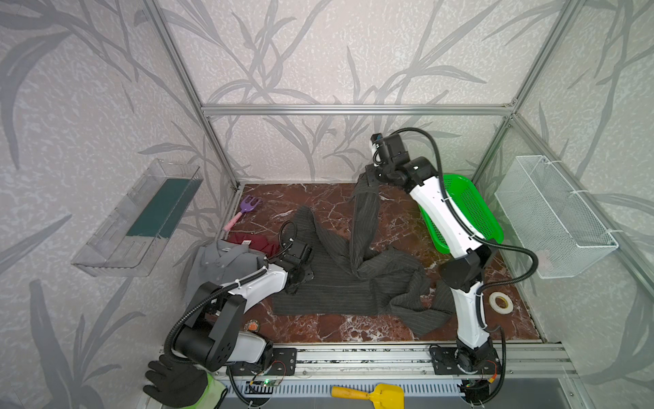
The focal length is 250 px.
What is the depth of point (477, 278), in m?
0.593
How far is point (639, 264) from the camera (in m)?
0.559
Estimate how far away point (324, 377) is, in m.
0.738
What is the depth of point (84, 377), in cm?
55.7
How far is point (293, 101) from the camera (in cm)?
97.0
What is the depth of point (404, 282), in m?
0.898
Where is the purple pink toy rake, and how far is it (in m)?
(246, 205), 1.147 m
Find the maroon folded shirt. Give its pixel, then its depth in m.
(259, 242), 1.018 m
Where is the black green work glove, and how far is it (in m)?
(185, 385), 0.707 m
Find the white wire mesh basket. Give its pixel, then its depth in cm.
(567, 243), 62.1 cm
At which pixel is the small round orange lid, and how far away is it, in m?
(251, 325), 0.824 m
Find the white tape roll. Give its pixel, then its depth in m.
(494, 295), 0.884 m
